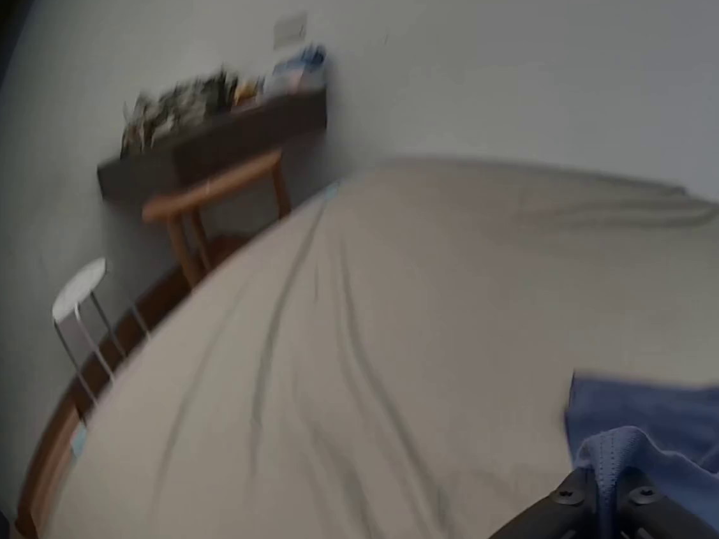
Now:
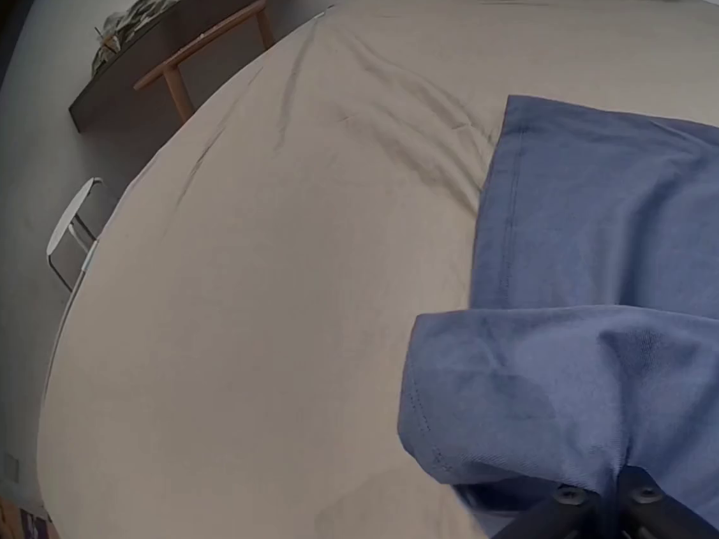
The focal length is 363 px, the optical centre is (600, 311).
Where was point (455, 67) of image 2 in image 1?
[434, 412]
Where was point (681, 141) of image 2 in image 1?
out of view
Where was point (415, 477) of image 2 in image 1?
out of view
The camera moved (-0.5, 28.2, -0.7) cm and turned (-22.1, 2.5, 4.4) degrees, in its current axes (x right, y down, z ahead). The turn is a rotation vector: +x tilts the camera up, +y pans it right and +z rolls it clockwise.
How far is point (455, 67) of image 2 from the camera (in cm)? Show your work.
Match in image 1: (434, 412)
Lens distortion: too large to triangulate
Depth by eye ~ 35.9 cm
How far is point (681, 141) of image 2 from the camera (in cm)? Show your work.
Match in image 1: out of view, so can't triangulate
Depth by eye ~ 32.6 cm
